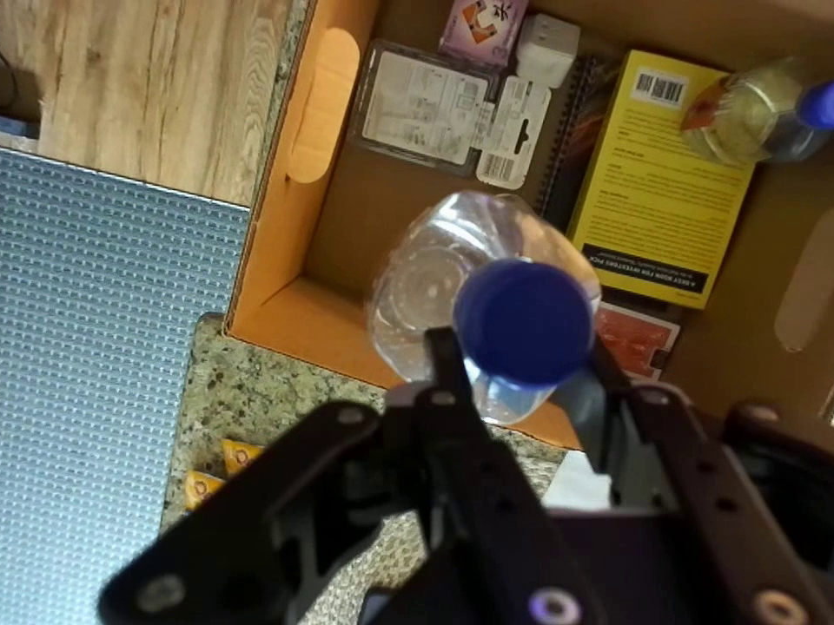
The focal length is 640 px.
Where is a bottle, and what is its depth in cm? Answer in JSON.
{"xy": [762, 118], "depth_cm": 44.8}
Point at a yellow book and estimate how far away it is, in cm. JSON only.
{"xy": [661, 198], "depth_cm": 59.1}
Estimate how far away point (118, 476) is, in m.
1.710
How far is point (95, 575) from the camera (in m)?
1.783
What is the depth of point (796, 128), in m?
0.431
